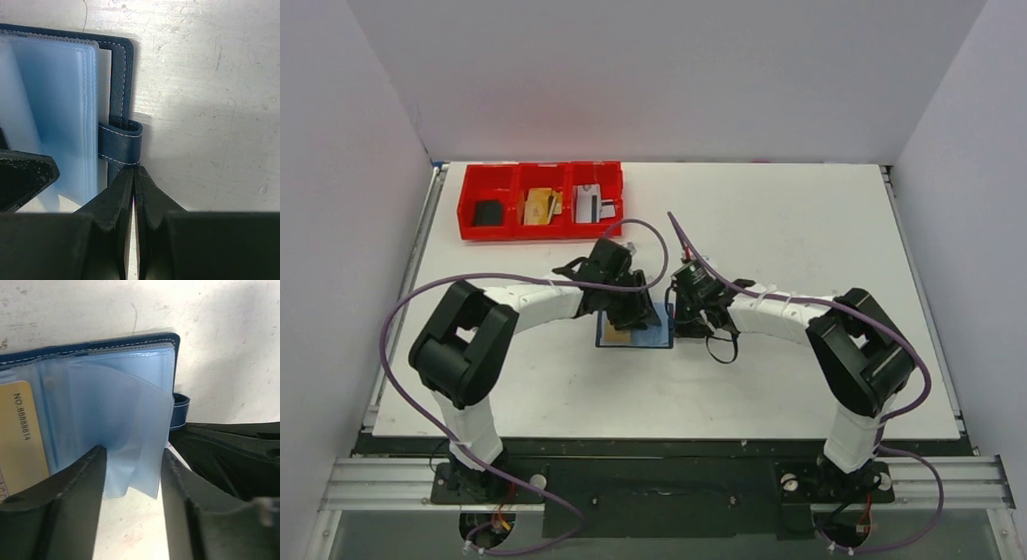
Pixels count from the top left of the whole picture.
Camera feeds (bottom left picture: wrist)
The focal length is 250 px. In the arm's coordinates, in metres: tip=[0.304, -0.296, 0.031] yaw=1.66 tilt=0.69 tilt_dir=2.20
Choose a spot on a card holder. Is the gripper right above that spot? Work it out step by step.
Card holder: pixel (40, 351)
Going straight down, the gripper lands at: (131, 451)
Error right in the image ≈ -0.036 m
Error up in the image ≈ 0.061 m
Image right, in the arm's axes = (cos(yaw), sin(yaw)) = (cos(1.66), sin(1.66)) = (-0.089, 0.996)
Image up, in the arm's axes = (-sin(yaw), cos(yaw)) = (-0.996, -0.089)
Move = error right × image right + error up × image up = -0.036 × (-0.089, 0.996) + 0.061 × (-0.996, -0.089) = (-0.058, -0.041) m
Goal = tip + move = (0.304, -0.296) + (-0.058, -0.041) = (0.246, -0.337) m
Length of the move = √((-0.058)² + (-0.041)²) = 0.071 m
Lined up (within 0.02 m)? 0.071 ≥ 0.02, so no
